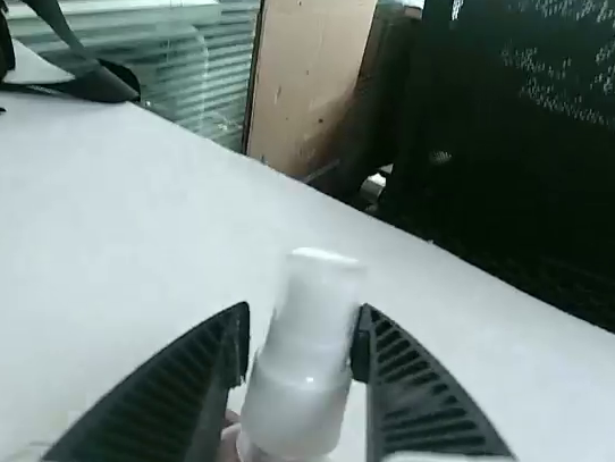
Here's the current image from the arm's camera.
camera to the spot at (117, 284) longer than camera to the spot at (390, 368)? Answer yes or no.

yes

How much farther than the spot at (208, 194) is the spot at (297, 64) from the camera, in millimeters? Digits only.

665

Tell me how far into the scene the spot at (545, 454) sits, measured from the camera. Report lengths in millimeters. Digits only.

264

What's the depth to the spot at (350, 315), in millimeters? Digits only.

129

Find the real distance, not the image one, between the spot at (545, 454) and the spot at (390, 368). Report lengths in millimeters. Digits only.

205

